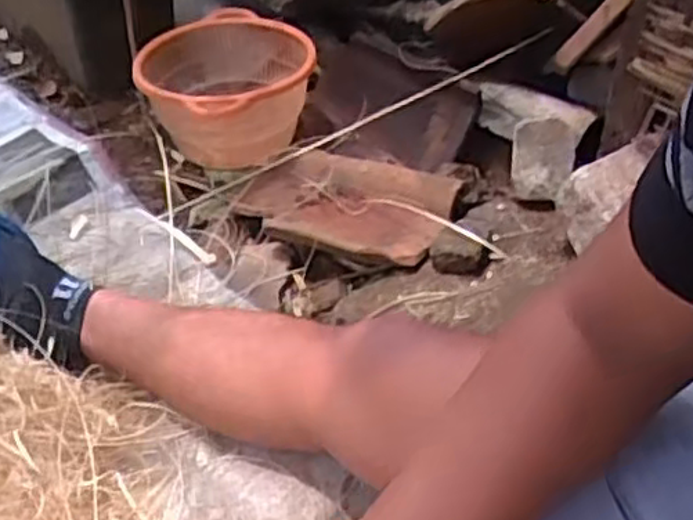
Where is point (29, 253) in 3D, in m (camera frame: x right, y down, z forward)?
(-0.357, -0.007, 0.950)

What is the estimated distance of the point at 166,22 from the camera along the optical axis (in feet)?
4.44

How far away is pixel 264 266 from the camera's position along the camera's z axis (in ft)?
3.42

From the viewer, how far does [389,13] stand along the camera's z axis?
1254 mm

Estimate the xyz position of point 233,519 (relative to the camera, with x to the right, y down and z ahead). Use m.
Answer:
(-0.102, 0.233, 0.752)

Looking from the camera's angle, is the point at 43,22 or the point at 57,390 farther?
the point at 43,22

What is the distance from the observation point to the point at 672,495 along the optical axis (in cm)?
51.0

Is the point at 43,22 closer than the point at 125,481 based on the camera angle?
No

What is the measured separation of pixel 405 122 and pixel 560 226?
0.893 ft

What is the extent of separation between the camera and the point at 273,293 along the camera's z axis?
1.01 m

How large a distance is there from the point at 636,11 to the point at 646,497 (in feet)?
2.03

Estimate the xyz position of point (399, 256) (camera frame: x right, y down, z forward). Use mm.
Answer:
(61, -4, 1000)

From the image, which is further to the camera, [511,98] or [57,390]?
[511,98]

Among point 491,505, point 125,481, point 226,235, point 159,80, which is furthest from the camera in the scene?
point 159,80

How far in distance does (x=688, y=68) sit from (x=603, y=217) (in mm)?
178

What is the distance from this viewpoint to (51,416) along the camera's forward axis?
780 mm

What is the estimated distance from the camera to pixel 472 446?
473 mm

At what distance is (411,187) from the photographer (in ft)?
3.57

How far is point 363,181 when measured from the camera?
1.11 m

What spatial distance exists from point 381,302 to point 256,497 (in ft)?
0.94

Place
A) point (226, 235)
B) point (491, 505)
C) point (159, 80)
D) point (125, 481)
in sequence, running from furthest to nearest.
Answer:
point (159, 80) → point (226, 235) → point (125, 481) → point (491, 505)

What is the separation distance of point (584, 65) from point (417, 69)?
22.1 cm

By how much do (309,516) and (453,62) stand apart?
66.2cm
